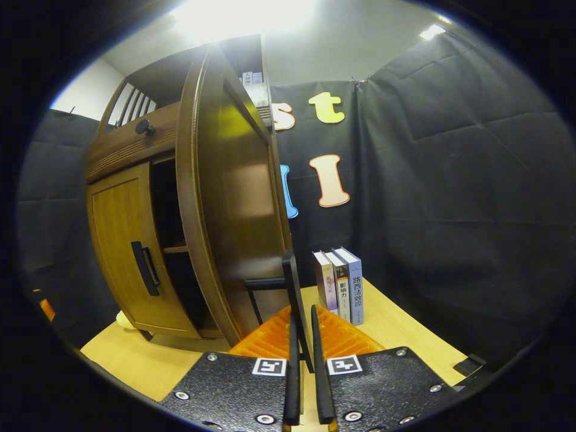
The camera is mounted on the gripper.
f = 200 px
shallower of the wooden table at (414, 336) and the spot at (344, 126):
the wooden table at (414, 336)
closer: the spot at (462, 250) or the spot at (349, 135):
the spot at (462, 250)
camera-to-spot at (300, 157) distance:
108.8 cm
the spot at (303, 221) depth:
109.3 cm
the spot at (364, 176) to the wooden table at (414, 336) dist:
96.7 cm
